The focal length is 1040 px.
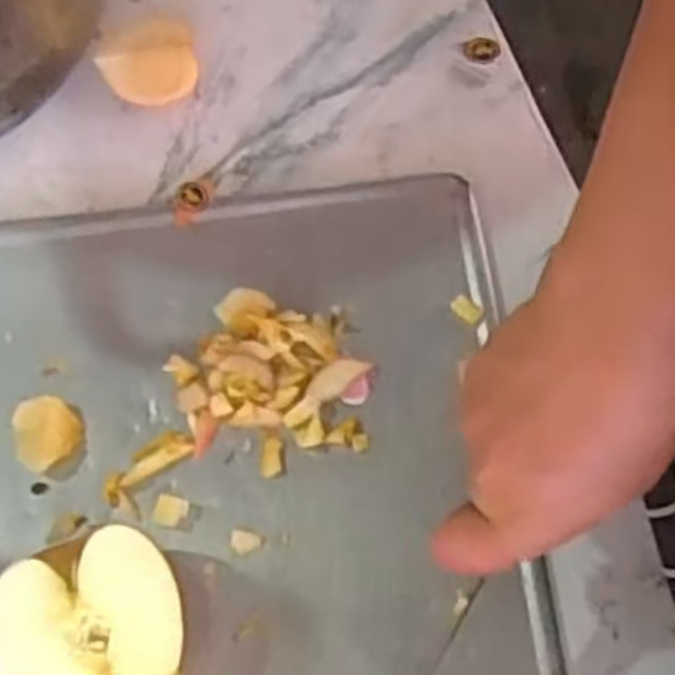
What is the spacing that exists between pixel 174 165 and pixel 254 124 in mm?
49

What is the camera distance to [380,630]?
46.5cm

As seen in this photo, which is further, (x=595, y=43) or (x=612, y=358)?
(x=595, y=43)

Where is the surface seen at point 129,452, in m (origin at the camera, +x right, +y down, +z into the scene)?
(-0.099, 0.055, 0.501)

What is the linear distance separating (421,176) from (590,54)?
2.858ft

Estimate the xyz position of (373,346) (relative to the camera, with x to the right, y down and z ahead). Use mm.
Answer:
(18, 5, 509)

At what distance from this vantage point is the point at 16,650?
432 millimetres

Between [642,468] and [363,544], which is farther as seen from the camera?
[363,544]

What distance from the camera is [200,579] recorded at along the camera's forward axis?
476mm

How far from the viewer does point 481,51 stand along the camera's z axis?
1.856 feet

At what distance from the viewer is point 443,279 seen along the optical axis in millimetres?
518

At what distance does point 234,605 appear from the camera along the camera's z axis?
18.60 inches

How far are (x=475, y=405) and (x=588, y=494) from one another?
2.06 inches

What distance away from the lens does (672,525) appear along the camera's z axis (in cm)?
40.9

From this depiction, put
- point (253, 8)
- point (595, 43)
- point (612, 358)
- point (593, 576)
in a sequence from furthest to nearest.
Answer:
point (595, 43) → point (253, 8) → point (593, 576) → point (612, 358)

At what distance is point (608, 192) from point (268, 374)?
21.2cm

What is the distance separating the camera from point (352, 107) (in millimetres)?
558

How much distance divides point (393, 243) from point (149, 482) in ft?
0.550

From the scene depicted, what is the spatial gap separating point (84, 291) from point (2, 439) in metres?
0.082

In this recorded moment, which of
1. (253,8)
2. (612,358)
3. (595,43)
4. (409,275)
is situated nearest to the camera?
(612,358)

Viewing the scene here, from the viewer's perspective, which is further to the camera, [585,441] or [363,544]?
[363,544]

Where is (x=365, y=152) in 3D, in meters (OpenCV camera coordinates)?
(0.015, -0.097, 0.547)

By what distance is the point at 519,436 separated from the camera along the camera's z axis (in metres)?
0.359
